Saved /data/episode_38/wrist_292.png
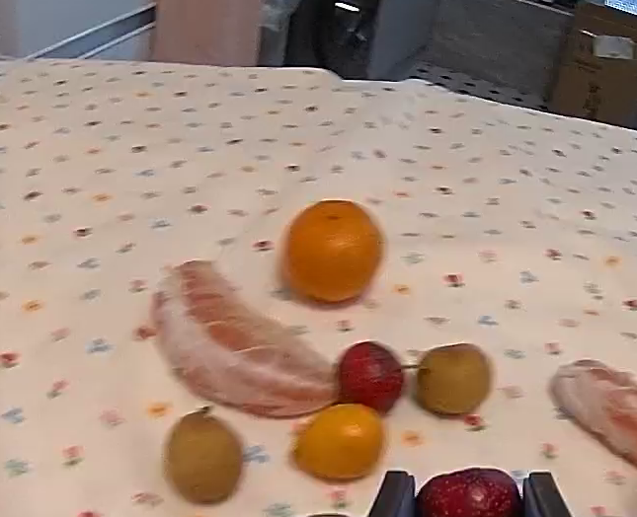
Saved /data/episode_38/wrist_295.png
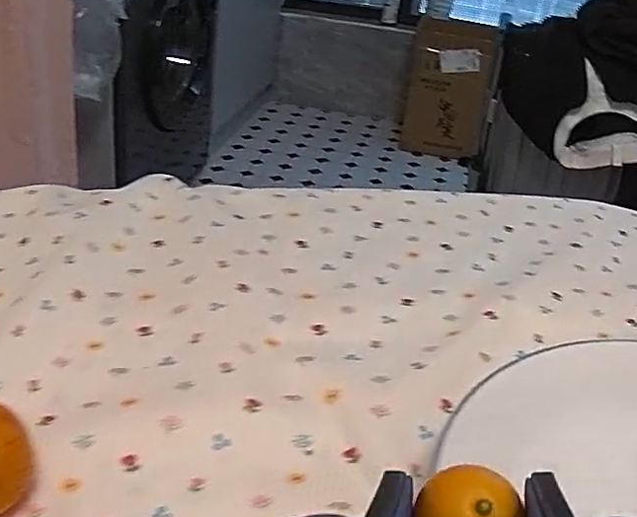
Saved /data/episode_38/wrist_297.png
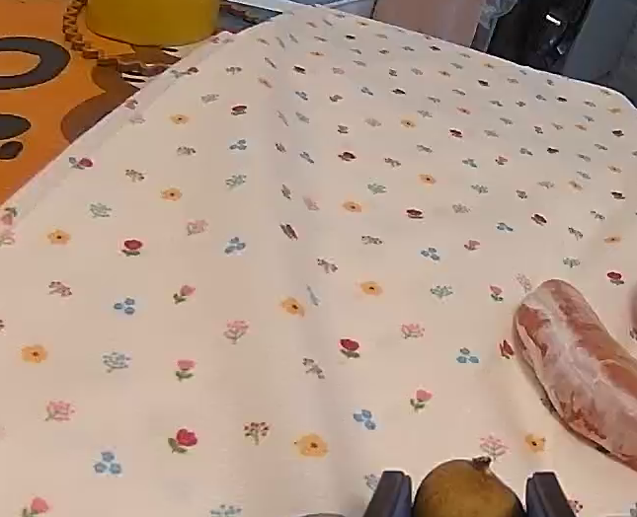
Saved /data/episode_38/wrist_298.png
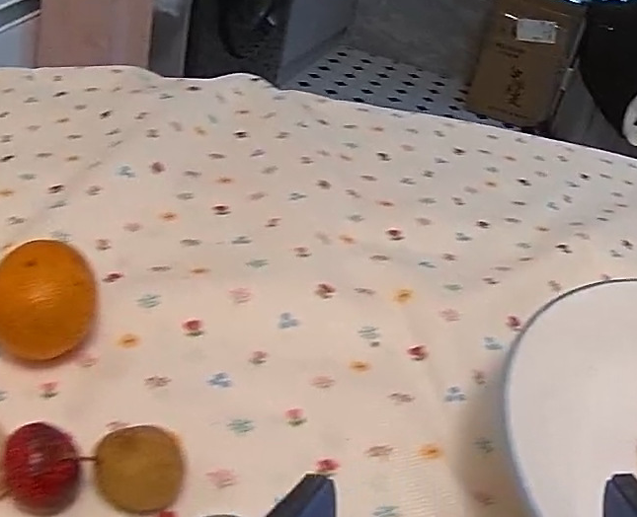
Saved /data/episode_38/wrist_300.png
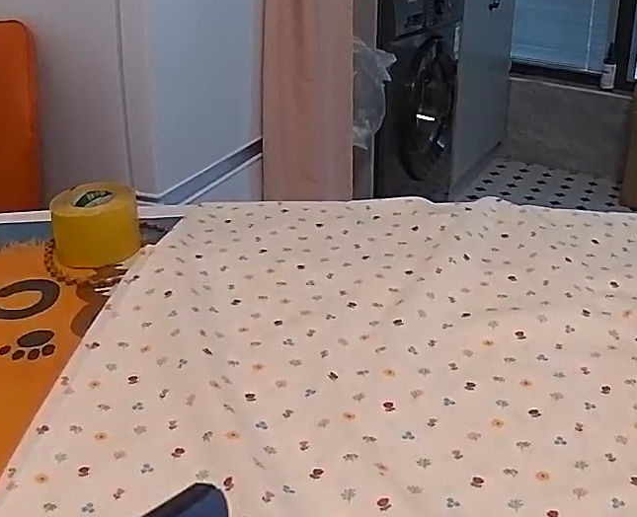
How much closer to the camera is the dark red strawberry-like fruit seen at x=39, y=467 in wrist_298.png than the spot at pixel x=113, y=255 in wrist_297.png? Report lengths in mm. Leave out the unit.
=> 44
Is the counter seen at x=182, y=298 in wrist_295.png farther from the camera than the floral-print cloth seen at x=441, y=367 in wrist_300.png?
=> nope
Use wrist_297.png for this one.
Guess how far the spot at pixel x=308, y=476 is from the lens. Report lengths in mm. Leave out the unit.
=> 180
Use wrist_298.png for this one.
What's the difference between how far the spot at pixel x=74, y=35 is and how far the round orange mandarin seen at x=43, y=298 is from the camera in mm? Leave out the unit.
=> 899
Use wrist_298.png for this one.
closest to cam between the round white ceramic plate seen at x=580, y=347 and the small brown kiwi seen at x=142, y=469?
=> small brown kiwi
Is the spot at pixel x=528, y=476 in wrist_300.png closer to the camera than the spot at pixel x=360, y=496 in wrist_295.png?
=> nope
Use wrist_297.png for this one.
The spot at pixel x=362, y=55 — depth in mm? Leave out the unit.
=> 427
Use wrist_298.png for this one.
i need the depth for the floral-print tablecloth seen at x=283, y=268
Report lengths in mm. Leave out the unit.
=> 313
